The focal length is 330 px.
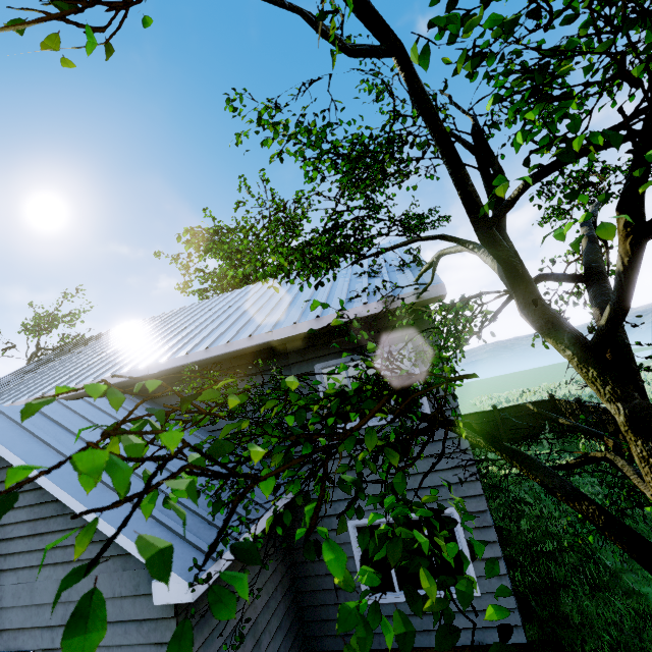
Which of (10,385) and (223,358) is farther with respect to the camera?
(10,385)

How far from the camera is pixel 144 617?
3.73 m

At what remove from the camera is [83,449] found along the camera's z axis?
504mm

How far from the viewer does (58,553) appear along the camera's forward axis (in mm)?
4180

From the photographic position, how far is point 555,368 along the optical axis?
58.6 meters

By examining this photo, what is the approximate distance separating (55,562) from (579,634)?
7.94 meters

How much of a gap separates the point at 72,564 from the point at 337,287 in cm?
647

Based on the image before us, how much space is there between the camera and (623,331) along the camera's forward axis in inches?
90.9

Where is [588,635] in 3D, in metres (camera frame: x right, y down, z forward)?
(4.23, 4.98, 5.25)

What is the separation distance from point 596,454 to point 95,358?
11.5 metres

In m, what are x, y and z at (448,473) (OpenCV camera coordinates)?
(2.19, 2.63, 5.82)

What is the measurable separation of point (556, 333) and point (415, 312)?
3.97 metres

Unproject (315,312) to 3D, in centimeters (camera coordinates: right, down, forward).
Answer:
(-22, -28, 660)

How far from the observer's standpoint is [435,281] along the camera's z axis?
231 inches

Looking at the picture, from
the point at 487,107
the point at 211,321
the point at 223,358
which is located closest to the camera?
the point at 487,107

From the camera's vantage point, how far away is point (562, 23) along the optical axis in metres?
1.62

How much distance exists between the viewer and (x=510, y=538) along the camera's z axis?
326 inches

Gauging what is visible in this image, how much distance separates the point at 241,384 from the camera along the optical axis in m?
7.08

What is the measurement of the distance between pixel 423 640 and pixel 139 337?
33.4 feet

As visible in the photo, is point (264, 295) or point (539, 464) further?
point (264, 295)

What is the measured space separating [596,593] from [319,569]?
16.2ft

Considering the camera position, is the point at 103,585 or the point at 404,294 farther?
the point at 404,294

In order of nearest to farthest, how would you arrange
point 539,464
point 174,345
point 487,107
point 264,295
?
point 487,107, point 539,464, point 174,345, point 264,295
